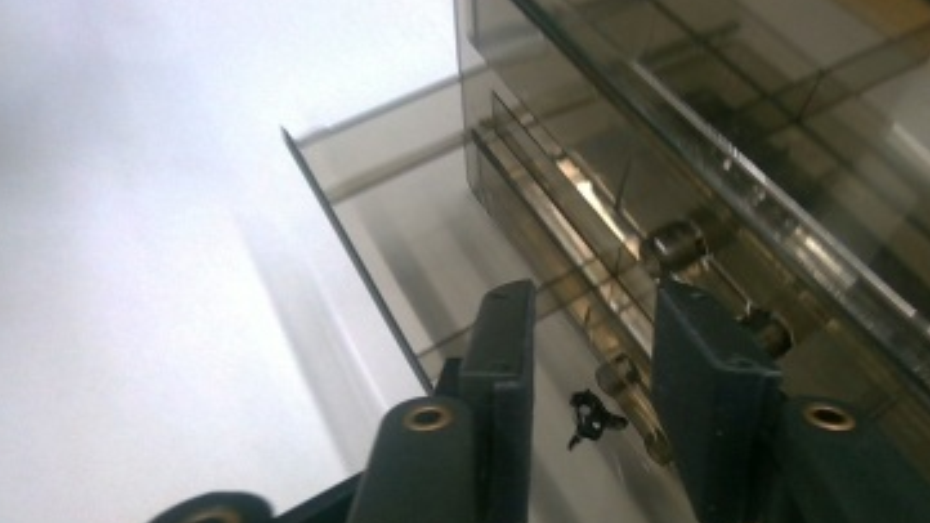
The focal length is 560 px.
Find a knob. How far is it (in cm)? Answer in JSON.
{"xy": [678, 246], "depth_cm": 11.7}
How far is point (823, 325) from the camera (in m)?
0.100
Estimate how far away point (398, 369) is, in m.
0.193
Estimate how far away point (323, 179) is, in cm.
16.9
